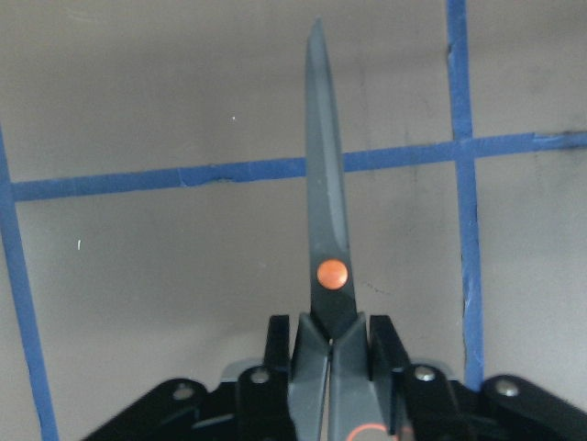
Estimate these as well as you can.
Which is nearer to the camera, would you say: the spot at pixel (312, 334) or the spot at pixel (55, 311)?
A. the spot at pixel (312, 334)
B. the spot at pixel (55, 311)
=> A
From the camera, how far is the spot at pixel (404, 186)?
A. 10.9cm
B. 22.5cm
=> B
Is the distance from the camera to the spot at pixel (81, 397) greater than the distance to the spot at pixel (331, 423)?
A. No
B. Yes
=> B
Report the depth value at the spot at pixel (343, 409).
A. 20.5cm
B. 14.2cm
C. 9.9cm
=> B
